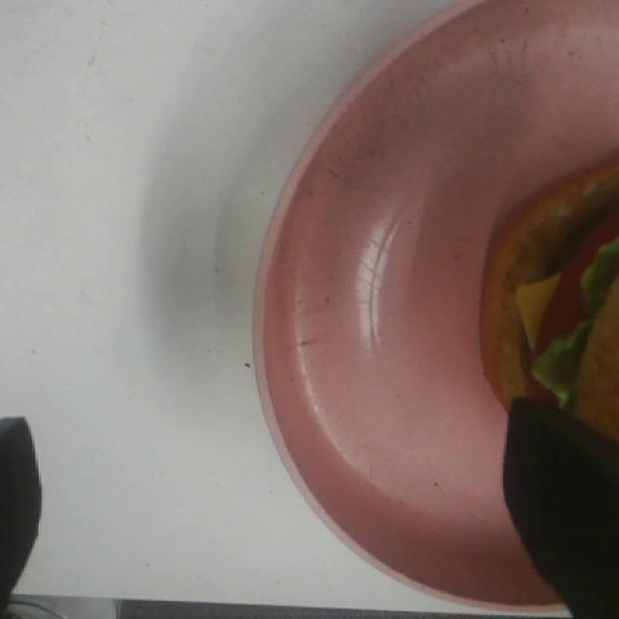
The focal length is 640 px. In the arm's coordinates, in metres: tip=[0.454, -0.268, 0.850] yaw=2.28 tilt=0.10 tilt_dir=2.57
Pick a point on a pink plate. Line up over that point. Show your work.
Pink plate: pixel (507, 96)
Going straight down, the gripper lands at: (226, 283)
Offset right in the image ≈ 0.086 m
Offset up in the image ≈ 0.060 m
Image right, in the arm's axes = (cos(yaw), sin(yaw)) = (cos(2.28), sin(2.28)) = (-0.651, 0.759)
Image up, in the arm's axes = (-sin(yaw), cos(yaw)) = (-0.759, -0.651)
Move = offset right × image right + offset up × image up = 0.086 × (-0.651, 0.759) + 0.060 × (-0.759, -0.651) = (-0.102, 0.026) m
Target = tip + move = (0.454, -0.268) + (-0.102, 0.026) = (0.352, -0.242) m
Distance to move = √((-0.102)² + 0.026²) = 0.105 m
Lined up before moving (within 0.02 m)? 0.105 ≥ 0.02, so no
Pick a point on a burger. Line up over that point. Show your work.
Burger: pixel (575, 312)
Going straight down, the gripper lands at: (226, 283)
Offset right in the image ≈ 0.092 m
Offset up in the image ≈ 0.006 m (as if seen from straight overhead; perspective puts the point's pixel below the landing spot)
Image right, in the arm's axes = (cos(yaw), sin(yaw)) = (cos(2.28), sin(2.28)) = (-0.651, 0.759)
Image up, in the arm's axes = (-sin(yaw), cos(yaw)) = (-0.759, -0.651)
Move = offset right × image right + offset up × image up = 0.092 × (-0.651, 0.759) + 0.006 × (-0.759, -0.651) = (-0.064, 0.066) m
Target = tip + move = (0.454, -0.268) + (-0.064, 0.066) = (0.390, -0.202) m
Distance to move = √((-0.064)² + 0.066²) = 0.092 m
Lined up before moving (within 0.02 m)? 0.092 ≥ 0.02, so no
